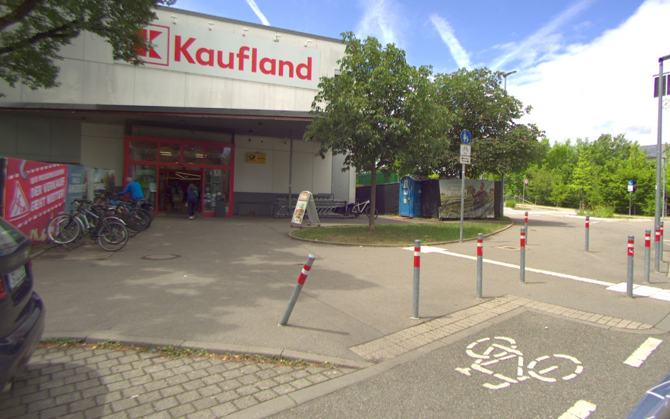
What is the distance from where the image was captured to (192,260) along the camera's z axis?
8326mm

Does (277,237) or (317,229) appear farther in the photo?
(317,229)

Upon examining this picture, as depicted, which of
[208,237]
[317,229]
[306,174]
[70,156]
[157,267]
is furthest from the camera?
[306,174]

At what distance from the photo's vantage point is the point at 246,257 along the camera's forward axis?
28.9 ft

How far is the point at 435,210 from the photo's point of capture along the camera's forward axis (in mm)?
19484

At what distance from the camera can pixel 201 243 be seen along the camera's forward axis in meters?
10.9

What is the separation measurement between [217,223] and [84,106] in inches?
323

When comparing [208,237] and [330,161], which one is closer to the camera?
[208,237]

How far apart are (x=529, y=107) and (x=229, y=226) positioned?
16500 millimetres

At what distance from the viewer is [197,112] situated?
17251mm

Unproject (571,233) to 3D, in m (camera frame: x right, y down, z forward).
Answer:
(8.09, 0.81, 13.38)

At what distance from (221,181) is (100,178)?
5373 mm

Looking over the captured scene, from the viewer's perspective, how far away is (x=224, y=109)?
17.1 m

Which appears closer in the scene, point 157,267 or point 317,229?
point 157,267

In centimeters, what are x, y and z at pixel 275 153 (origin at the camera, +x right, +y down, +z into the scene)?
(-341, -308, 2262)

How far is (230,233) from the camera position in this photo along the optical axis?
13.0 meters

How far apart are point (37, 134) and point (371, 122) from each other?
53.2 feet

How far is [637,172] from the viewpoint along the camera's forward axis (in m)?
37.2

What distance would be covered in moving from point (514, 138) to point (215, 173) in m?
14.4

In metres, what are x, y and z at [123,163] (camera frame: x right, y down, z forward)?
(-9.71, -2.02, 18.29)

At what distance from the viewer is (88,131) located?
19459 millimetres

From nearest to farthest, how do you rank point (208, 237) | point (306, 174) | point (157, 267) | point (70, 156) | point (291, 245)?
point (157, 267), point (291, 245), point (208, 237), point (70, 156), point (306, 174)

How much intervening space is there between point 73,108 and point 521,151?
21.6 meters
